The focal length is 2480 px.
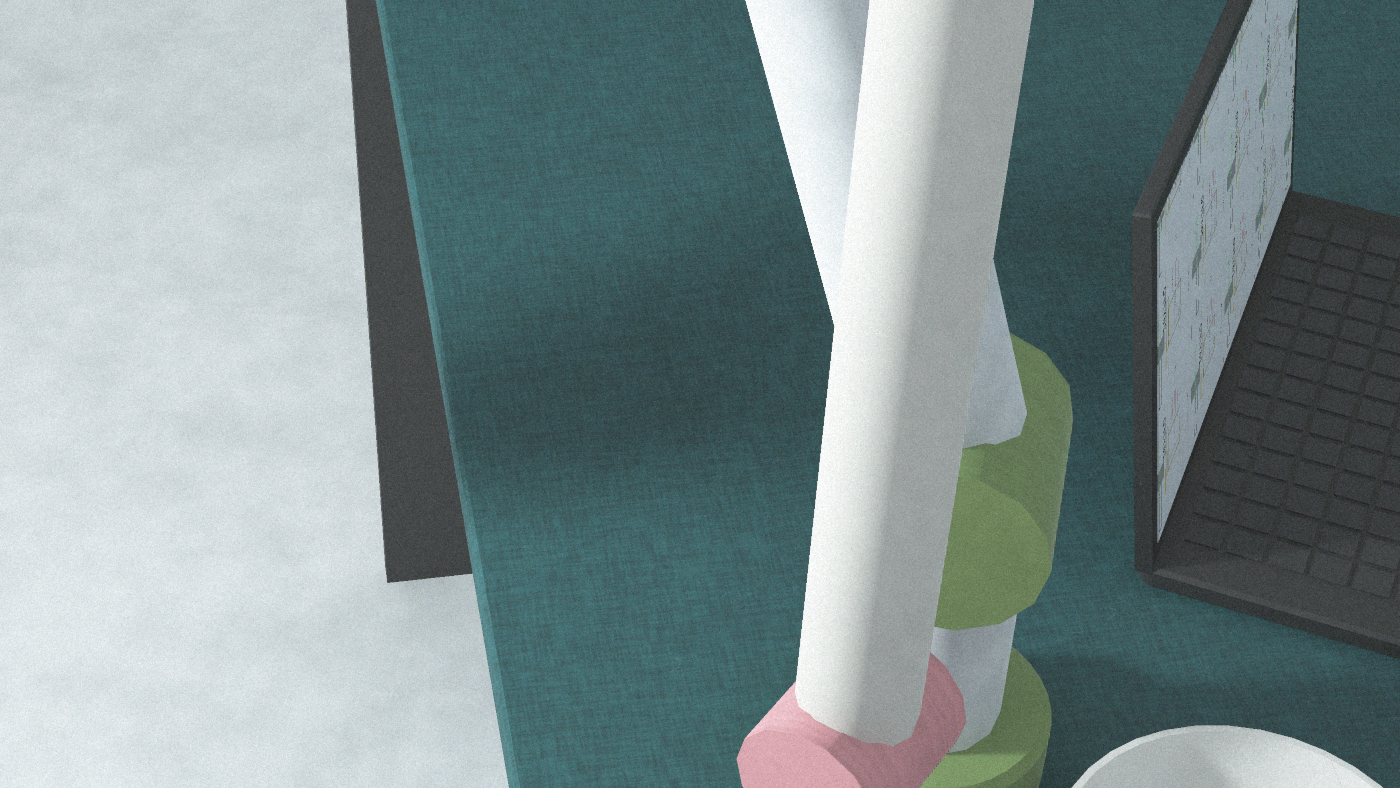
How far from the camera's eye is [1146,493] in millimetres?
1075

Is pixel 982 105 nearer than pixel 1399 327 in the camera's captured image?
Yes

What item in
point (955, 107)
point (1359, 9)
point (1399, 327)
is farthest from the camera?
point (1359, 9)

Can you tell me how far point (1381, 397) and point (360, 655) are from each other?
1.020 meters

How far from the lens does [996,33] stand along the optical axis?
23.90 inches

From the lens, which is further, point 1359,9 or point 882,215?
point 1359,9

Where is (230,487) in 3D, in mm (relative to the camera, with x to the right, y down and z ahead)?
(-403, 80, 2133)

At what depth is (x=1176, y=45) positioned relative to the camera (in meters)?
1.443

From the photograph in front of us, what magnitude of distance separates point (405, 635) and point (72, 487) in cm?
34.1

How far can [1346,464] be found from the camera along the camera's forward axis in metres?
1.156

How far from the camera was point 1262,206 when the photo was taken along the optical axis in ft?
4.049

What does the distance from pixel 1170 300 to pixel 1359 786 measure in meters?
0.215

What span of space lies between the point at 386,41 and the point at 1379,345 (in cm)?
58.1

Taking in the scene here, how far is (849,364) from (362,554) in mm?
1435

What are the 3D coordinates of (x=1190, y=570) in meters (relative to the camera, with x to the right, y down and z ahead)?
(0.217, 0.078, 1.101)

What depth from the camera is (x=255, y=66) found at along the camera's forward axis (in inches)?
102.96

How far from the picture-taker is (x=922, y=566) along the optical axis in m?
0.732

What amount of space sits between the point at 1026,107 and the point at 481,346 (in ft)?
1.193

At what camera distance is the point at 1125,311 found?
4.122ft

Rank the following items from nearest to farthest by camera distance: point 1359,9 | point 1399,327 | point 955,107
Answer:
1. point 955,107
2. point 1399,327
3. point 1359,9

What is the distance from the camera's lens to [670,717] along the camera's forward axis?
41.02 inches

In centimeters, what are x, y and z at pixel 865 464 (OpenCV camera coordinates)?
(4.7, 2.0, 70.4)
